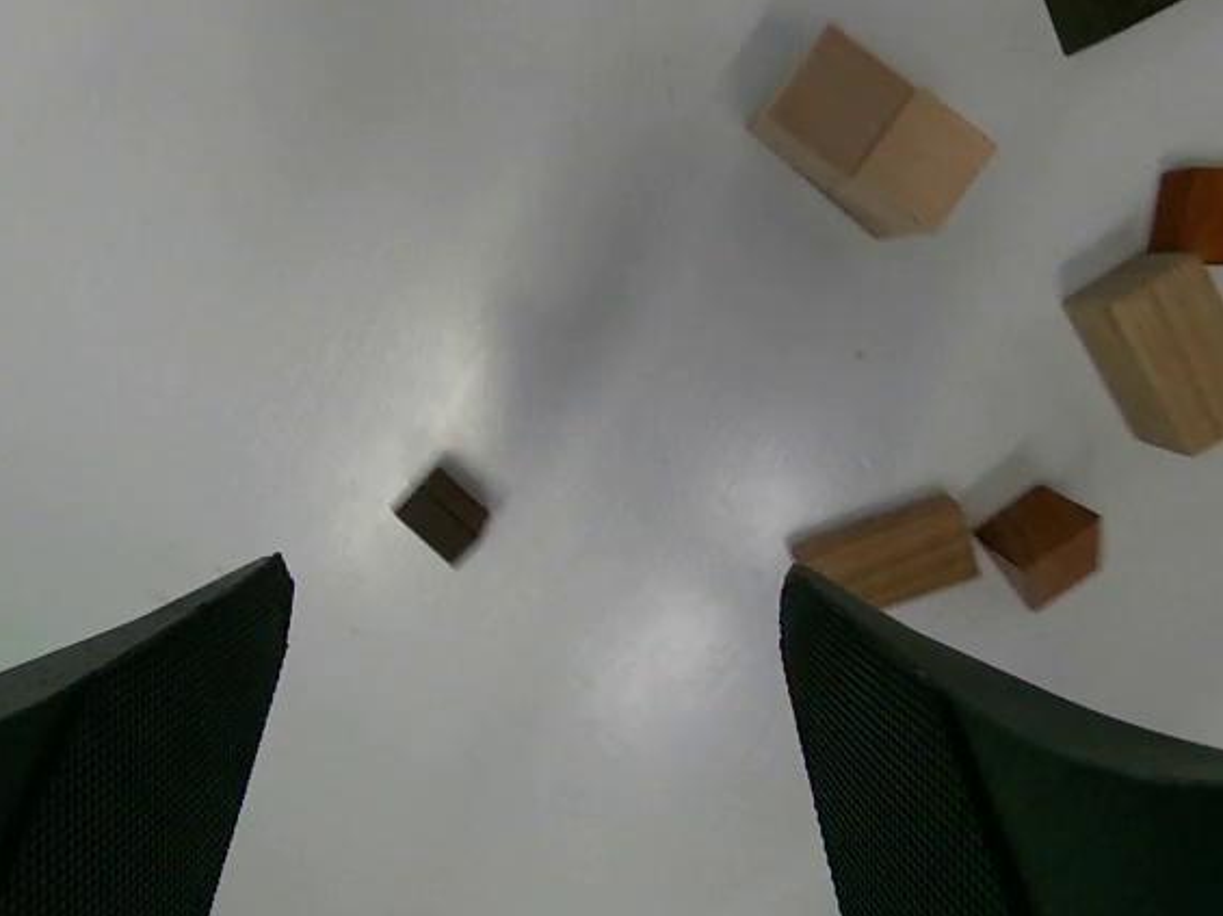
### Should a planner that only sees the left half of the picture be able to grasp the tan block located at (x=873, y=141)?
No

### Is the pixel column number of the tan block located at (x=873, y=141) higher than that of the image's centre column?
Yes

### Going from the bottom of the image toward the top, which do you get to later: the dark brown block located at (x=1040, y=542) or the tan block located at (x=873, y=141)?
The tan block

